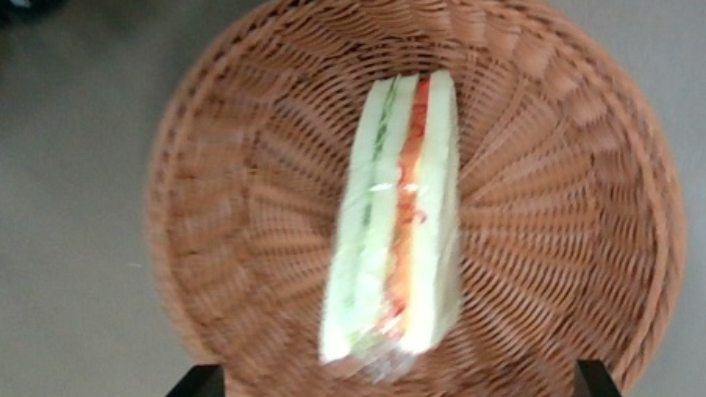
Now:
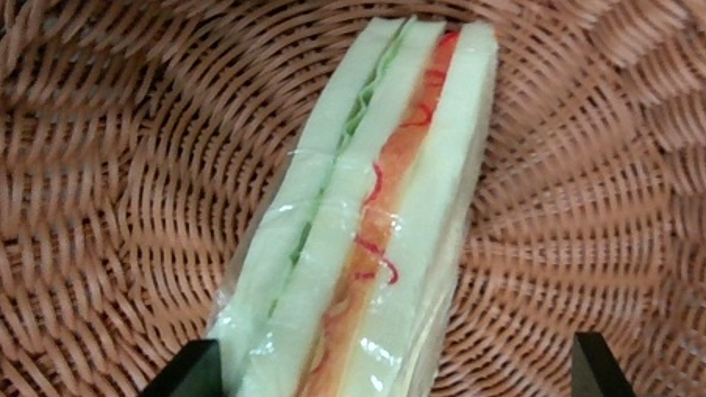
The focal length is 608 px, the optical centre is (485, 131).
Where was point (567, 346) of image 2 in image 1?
[543, 268]
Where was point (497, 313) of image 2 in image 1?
[490, 253]
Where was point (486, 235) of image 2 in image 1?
[472, 203]
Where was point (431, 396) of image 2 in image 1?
[462, 315]
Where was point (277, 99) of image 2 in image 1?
[327, 140]
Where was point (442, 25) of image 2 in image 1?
[417, 77]
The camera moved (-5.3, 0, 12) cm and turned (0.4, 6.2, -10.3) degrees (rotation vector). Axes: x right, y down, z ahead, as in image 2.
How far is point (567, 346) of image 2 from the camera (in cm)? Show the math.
Same point in image 1: (543, 268)
Lens distortion: small
With the camera's turn undone = (543, 268) rotated by (-0.4, -6.2, 10.3) degrees = (452, 274)
Shift in x = 452 − 567 = -115 px
Pixels from centre = 452 − 485 = -33 px
Depth = (focal length × move right − pixels from centre × move ahead) ÷ shift = (608 × (-5.3) − (-33) × 12) ÷ (-115) = (-3222.4 − (-396)) ÷ (-115) = -2826.4 ÷ (-115) = 24.6 cm
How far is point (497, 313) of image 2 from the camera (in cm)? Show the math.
Same point in image 1: (490, 253)
Lens distortion: small
With the camera's turn undone = (490, 253) rotated by (-0.4, -6.2, 10.3) degrees = (402, 251)
Shift in x = 402 − 497 = -95 px
Pixels from centre = 402 − 485 = -83 px
Depth = (focal length × move right − pixels from centre × move ahead) ÷ shift = (608 × (-5.3) − (-83) × 12) ÷ (-95) = (-3222.4 − (-996)) ÷ (-95) = -2226.4 ÷ (-95) = 23.4 cm
